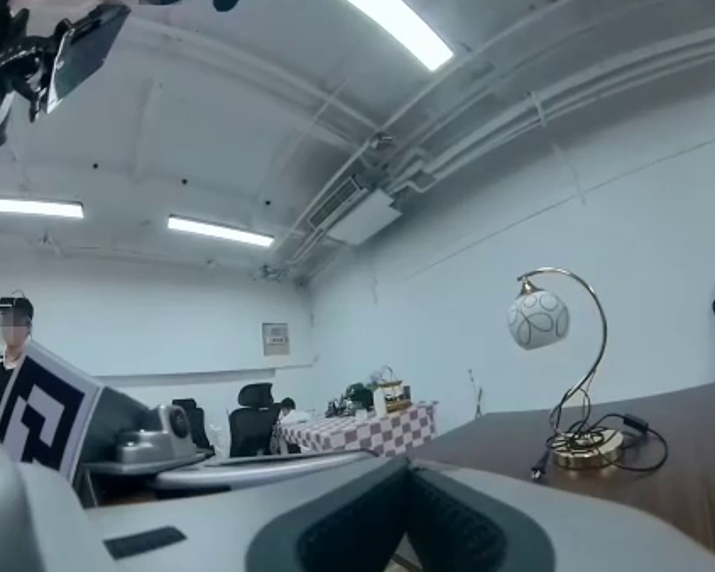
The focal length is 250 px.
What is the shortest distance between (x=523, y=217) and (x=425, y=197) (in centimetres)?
122.2

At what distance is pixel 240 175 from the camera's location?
9.198 ft

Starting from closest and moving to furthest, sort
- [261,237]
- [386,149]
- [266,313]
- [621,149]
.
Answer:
[621,149] → [386,149] → [261,237] → [266,313]

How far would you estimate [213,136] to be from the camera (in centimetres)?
230.9

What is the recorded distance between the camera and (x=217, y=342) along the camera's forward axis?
351.8cm

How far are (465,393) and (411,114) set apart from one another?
9.178 feet

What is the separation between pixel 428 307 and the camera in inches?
102.33

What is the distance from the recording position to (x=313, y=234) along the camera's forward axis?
3.516 m

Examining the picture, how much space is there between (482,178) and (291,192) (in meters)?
2.200

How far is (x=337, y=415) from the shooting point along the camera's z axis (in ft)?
6.382

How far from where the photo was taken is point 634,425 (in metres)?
0.269

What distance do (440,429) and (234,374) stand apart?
2.963 metres

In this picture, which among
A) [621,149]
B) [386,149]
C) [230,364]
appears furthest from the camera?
[230,364]

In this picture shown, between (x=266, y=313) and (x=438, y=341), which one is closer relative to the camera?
(x=438, y=341)

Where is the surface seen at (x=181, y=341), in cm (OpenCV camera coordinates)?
(-244.7, 66.2, 324.7)

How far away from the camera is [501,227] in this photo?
2.091 m

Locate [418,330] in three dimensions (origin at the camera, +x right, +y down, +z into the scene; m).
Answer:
(0.647, 0.475, 2.649)

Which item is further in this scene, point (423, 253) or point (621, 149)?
point (423, 253)

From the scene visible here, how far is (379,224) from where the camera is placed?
3005 mm

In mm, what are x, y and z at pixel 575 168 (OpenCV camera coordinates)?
(1726, -1073, 1601)

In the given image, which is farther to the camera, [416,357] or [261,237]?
[261,237]

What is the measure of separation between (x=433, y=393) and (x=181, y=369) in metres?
3.262

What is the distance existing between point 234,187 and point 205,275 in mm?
1530
